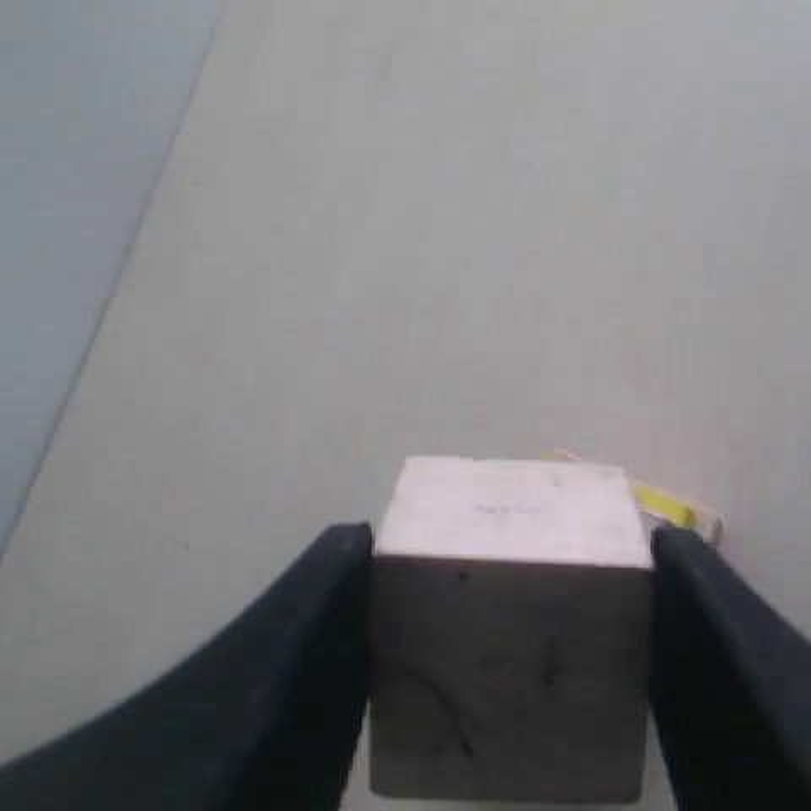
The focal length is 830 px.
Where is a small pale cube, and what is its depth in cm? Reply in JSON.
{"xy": [511, 609], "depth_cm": 9.9}
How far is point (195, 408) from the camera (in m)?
0.53
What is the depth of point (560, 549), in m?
0.11
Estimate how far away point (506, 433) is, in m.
0.47
